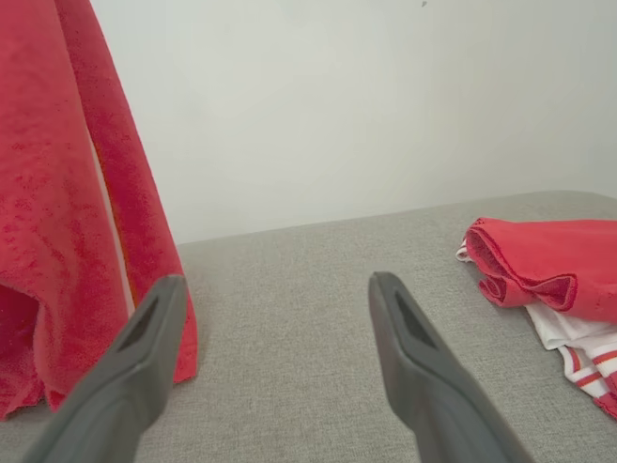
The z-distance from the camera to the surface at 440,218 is 17.1 in.
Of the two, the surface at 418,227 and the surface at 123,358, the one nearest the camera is the surface at 123,358.
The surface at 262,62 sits 21.0 in from the camera.
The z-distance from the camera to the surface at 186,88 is 21.3 in.
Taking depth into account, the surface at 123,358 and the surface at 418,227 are 14.3 in apart.
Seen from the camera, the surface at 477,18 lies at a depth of 20.5 in.
